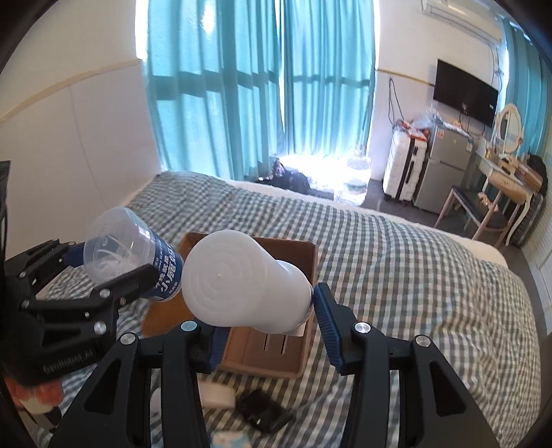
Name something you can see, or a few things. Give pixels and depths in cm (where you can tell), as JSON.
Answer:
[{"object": "box", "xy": [300, 361]}, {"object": "white plug-in night light", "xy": [240, 282], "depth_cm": 6.7}]

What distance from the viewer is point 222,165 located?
1.371m

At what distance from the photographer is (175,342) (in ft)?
0.208

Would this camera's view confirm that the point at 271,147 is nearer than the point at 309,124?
Yes

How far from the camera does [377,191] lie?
1.865m

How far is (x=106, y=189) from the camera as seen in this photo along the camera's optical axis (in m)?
0.603

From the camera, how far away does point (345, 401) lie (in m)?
0.210

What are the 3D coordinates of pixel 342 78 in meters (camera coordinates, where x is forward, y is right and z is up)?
(1.623, 0.652, 1.503)

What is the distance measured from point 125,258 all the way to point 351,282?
0.336 meters

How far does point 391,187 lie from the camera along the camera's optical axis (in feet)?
5.418

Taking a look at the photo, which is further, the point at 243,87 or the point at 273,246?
the point at 243,87

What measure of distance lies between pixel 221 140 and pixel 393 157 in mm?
1370

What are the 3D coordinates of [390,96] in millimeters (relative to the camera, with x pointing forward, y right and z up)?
(1470, 1063, 1253)

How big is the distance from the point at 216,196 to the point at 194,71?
0.849m

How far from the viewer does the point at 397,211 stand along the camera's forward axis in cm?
162.5

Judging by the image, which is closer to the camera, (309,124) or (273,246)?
(273,246)

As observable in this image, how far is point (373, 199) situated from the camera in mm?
1765

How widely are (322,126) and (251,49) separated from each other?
114.4 centimetres
